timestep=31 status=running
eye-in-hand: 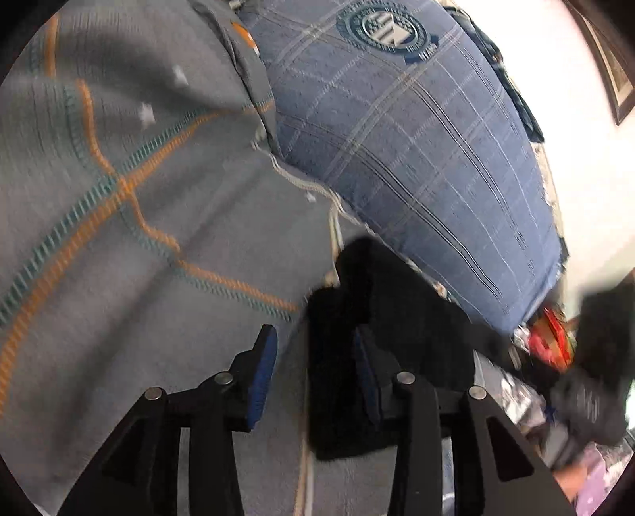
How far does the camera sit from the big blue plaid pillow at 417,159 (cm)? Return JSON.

{"estimate_cm": 35.5}

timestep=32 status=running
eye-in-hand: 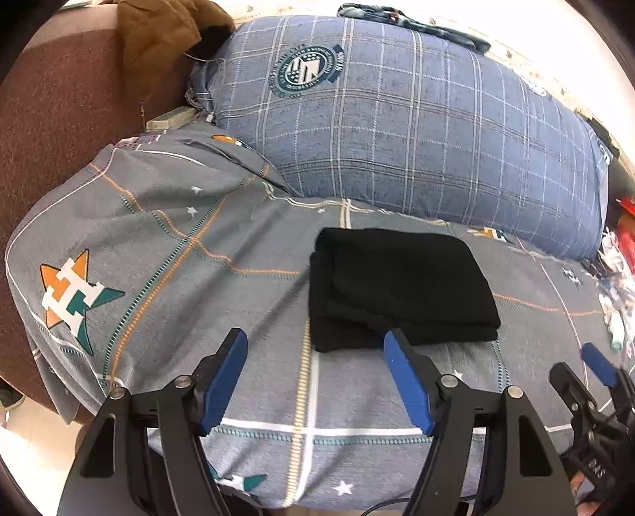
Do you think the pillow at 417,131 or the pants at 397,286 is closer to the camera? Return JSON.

{"estimate": "pants"}

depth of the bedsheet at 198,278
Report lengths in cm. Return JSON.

{"estimate_cm": 25.8}

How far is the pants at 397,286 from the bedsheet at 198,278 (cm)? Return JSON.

{"estimate_cm": 21.7}

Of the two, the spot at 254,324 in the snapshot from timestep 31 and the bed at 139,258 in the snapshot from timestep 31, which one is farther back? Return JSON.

{"estimate": "spot at 254,324 in the snapshot from timestep 31"}

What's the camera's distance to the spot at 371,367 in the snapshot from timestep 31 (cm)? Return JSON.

{"estimate_cm": 8.9}

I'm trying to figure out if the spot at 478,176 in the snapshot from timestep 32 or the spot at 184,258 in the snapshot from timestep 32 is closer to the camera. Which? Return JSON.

{"estimate": "spot at 184,258 in the snapshot from timestep 32"}

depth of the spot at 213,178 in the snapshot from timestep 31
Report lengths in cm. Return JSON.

{"estimate_cm": 18.3}

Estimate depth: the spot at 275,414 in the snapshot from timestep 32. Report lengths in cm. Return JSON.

{"estimate_cm": 18.7}

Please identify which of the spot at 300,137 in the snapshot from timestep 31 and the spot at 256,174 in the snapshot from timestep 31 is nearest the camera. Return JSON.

{"estimate": "spot at 256,174 in the snapshot from timestep 31"}

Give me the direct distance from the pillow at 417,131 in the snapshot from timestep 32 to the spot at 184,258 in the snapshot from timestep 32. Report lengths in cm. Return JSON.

{"estimate_cm": 47.3}

